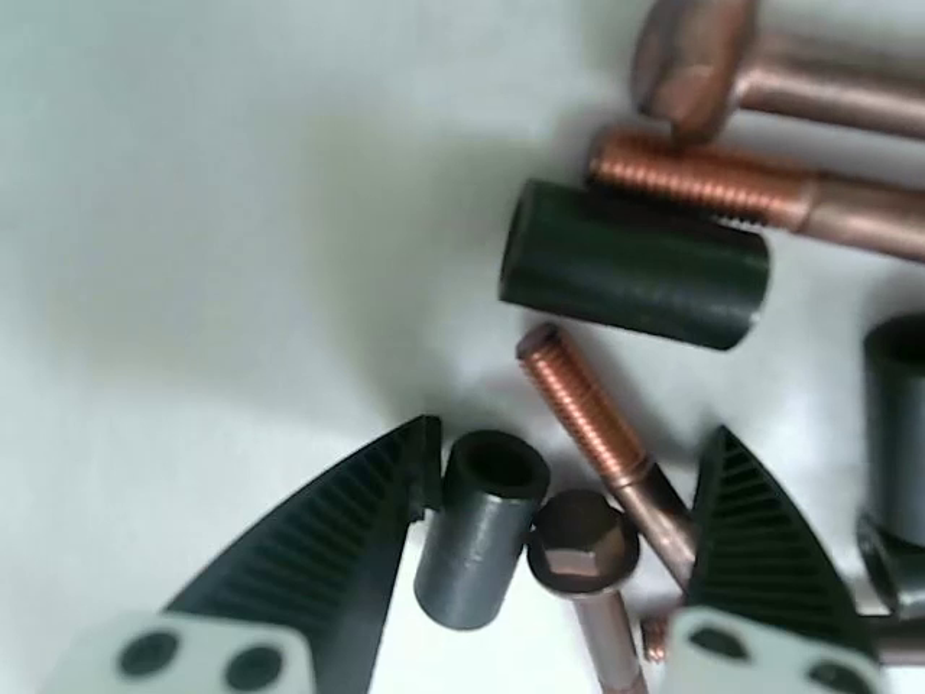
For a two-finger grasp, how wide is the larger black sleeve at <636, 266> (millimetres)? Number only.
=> 20
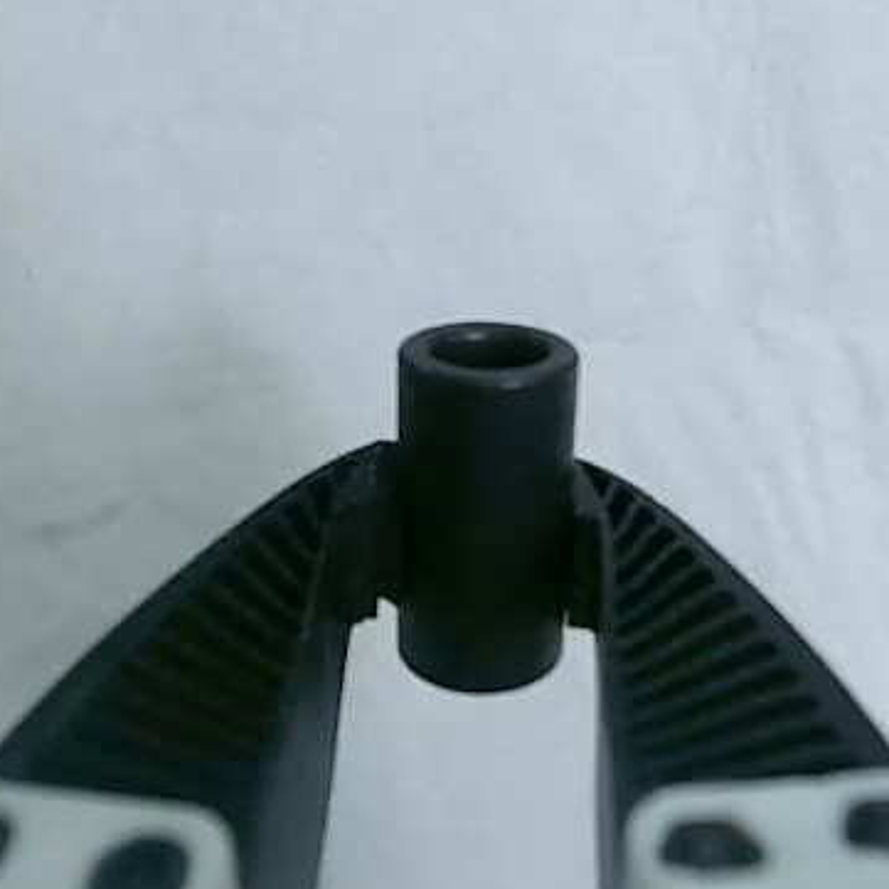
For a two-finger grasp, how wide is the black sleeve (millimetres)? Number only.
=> 21
